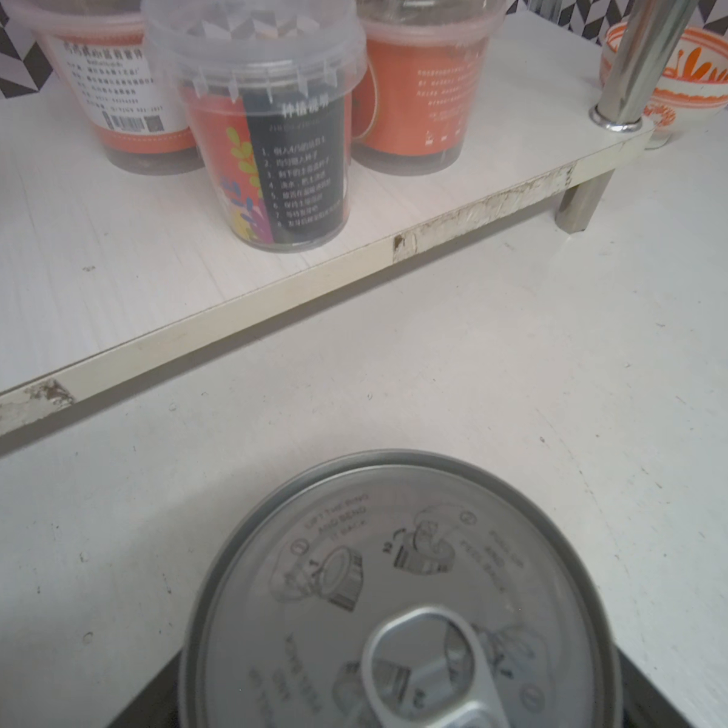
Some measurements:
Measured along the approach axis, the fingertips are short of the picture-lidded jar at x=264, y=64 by 8.4cm.
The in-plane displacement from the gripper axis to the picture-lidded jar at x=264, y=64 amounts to 3.2cm to the left and 11.3cm up.
